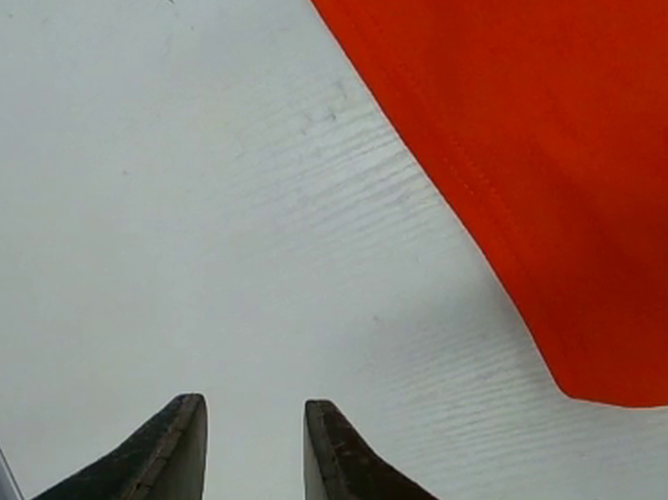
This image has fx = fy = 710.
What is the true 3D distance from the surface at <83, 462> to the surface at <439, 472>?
0.18 metres
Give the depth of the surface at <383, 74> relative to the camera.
0.27 metres
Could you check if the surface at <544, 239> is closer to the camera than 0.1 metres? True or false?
false
